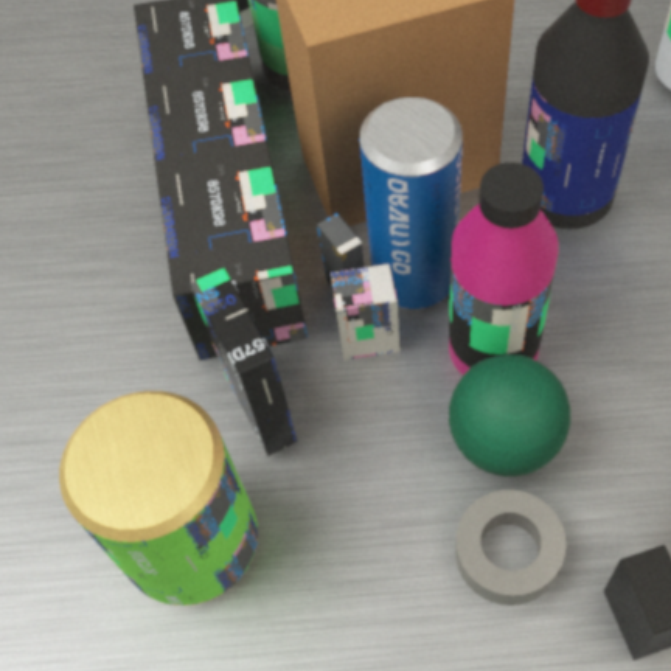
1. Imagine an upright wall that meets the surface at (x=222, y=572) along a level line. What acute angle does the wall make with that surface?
0 degrees.
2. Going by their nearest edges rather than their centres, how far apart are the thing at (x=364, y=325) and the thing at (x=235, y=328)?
4.8 cm.
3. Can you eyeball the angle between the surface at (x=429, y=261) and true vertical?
0 degrees.
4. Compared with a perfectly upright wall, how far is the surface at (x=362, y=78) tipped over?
0 degrees.
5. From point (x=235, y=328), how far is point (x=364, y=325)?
9.4 cm.
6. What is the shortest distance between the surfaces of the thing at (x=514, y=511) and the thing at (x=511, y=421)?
0.7 cm.
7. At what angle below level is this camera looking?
59 degrees.
